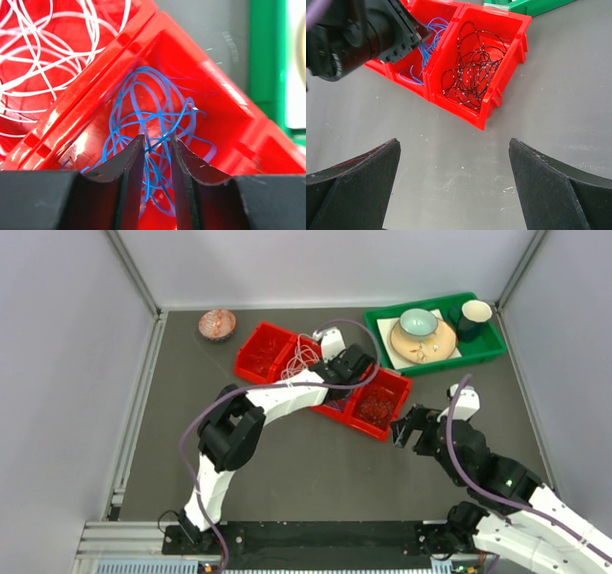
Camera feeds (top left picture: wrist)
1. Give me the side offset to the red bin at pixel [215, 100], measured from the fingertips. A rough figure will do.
0.05 meters to the right
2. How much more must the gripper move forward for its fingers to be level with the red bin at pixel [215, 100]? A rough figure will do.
about 0.04 meters
